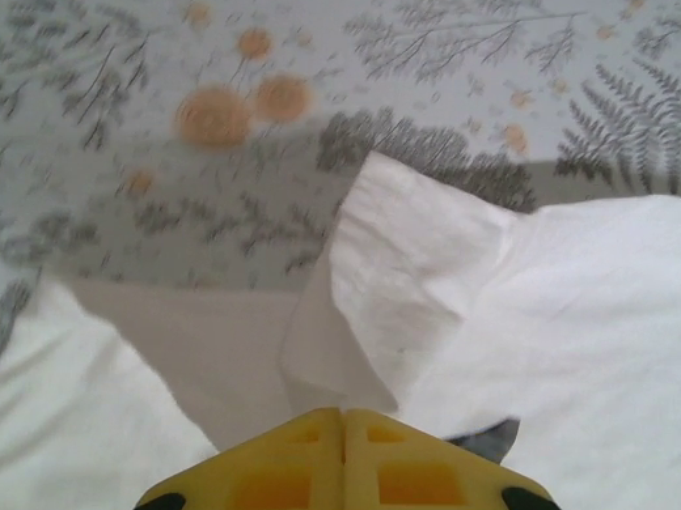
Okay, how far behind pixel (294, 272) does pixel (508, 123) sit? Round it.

4 centimeters.

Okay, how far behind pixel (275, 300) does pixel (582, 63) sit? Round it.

7 centimeters.

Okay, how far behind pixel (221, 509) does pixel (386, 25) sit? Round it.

25 centimeters.

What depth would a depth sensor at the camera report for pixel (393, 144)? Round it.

30 centimeters.

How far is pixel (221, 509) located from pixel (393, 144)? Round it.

26 centimeters.

